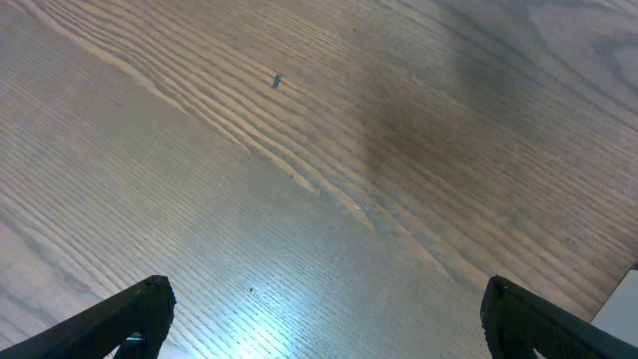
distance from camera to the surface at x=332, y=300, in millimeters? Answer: 282 millimeters
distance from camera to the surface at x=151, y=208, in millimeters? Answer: 313 millimeters
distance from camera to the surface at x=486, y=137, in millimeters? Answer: 290 millimeters
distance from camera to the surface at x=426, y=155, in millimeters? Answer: 293 millimeters
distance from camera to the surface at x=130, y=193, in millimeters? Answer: 317 millimeters
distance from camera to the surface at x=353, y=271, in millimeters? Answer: 284 millimeters
